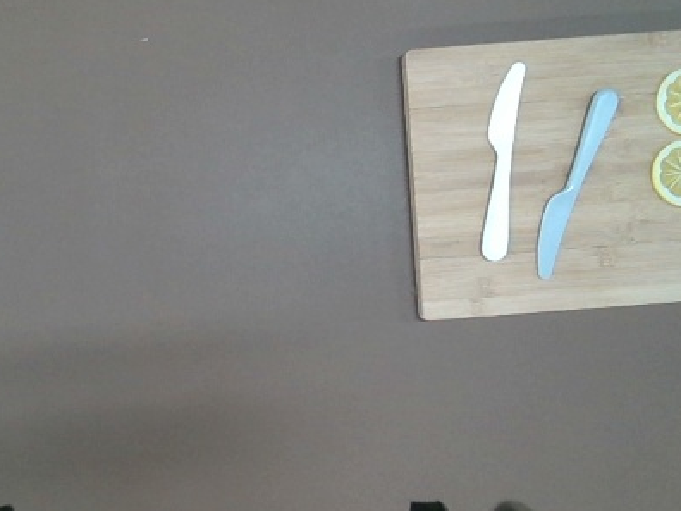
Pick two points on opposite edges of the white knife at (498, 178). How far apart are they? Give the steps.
True size: about 16.8 cm
Edges: (491, 260), (509, 68)
Size in the image = sqrt((509 - 491)^2 + (260 - 68)^2) = 193 px
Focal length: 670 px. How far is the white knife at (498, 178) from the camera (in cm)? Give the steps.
Depth = focal length * true size / size in the image = 670 * 16.8 / 193 = 58.3 cm
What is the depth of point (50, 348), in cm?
60.7
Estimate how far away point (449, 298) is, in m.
0.591
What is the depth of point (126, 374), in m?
0.607
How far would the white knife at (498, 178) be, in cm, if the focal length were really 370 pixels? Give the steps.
Depth = focal length * true size / size in the image = 370 * 16.8 / 193 = 32.2 cm
